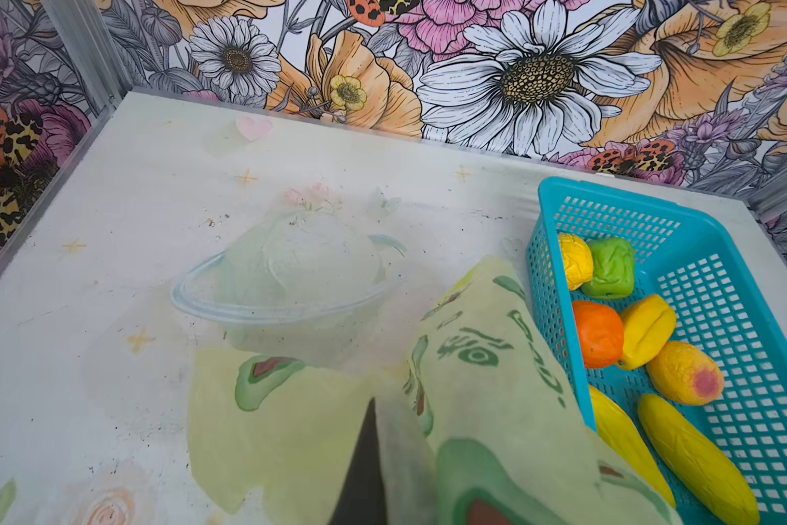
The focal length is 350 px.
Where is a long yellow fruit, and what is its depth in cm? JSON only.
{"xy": [709, 474], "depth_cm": 32.9}
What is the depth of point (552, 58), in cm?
50.1
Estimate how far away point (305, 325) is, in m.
0.39
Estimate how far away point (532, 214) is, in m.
0.55
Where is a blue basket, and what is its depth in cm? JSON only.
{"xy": [768, 425], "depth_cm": 35.9}
